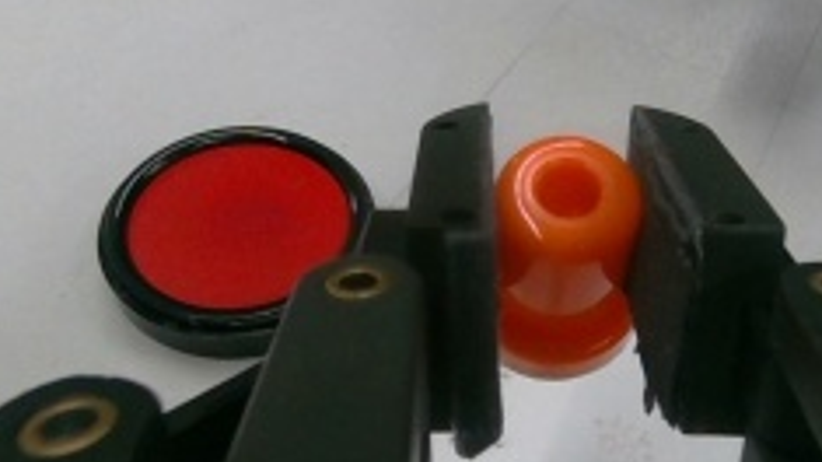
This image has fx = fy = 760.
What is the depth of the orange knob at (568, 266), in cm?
10.2
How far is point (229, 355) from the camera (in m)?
0.184
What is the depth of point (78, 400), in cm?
6.0
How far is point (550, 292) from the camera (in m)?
0.098
